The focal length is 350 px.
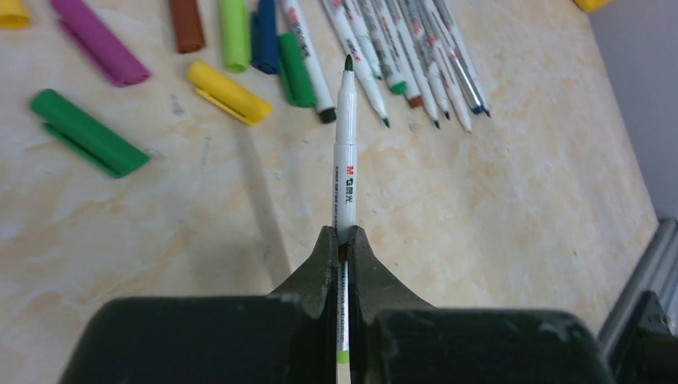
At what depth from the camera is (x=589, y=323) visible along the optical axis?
1.134 feet

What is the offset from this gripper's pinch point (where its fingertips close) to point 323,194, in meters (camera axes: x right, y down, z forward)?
(-0.012, -0.018, 0.047)

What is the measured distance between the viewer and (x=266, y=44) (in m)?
0.180

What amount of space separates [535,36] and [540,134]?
125mm

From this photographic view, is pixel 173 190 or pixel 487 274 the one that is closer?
pixel 173 190

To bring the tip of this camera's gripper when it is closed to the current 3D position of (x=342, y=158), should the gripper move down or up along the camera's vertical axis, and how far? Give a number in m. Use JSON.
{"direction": "up", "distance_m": 0.033}

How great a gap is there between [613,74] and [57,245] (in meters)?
0.718

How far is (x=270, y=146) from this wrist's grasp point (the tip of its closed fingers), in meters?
0.067

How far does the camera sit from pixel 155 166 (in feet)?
0.493

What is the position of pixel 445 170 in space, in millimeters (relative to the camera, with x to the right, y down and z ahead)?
(76, -16, 260)

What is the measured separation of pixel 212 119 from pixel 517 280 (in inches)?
10.47

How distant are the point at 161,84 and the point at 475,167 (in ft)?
0.754

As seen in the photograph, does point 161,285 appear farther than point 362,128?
No

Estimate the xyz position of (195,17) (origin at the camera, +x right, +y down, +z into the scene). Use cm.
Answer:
(-7.1, -8.3, 16.2)

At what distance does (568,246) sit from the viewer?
13.72 inches

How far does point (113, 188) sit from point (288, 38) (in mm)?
116

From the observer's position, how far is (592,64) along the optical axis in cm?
48.2

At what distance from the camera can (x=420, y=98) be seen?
0.801 feet

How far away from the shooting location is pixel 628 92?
55.3cm

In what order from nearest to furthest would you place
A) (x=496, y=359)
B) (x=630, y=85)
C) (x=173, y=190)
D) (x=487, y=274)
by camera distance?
(x=496, y=359)
(x=173, y=190)
(x=487, y=274)
(x=630, y=85)

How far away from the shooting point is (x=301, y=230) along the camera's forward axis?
184 millimetres

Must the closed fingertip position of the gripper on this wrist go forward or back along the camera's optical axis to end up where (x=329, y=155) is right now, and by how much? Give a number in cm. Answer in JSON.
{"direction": "forward", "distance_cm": 5.4}

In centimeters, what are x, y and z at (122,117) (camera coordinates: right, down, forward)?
(-9.5, -3.2, 14.6)

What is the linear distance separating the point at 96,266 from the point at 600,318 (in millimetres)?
446

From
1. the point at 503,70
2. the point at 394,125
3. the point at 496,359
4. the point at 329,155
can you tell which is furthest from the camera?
the point at 503,70

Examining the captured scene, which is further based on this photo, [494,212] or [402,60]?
[494,212]

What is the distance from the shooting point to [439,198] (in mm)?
251
